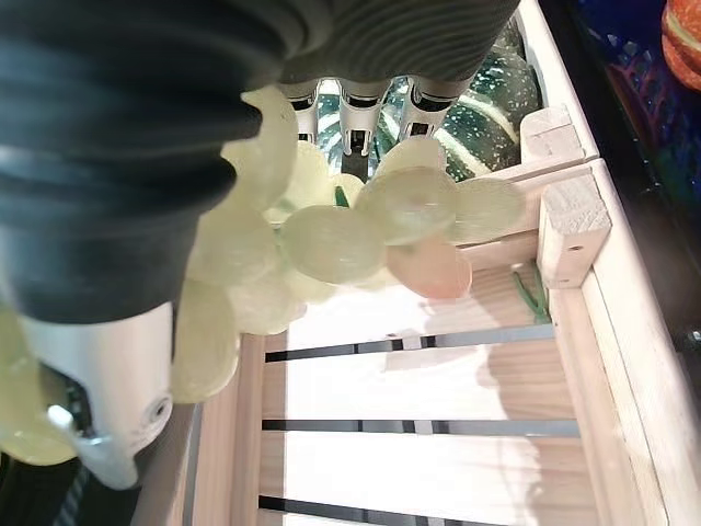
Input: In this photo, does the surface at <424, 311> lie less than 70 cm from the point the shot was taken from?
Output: Yes
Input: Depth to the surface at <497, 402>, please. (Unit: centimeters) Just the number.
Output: 29.7
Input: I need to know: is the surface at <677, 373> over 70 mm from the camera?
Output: Yes
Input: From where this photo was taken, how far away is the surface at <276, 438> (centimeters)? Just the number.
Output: 38.0
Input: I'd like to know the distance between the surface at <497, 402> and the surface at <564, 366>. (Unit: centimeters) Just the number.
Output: 6.0
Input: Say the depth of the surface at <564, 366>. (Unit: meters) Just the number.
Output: 0.270
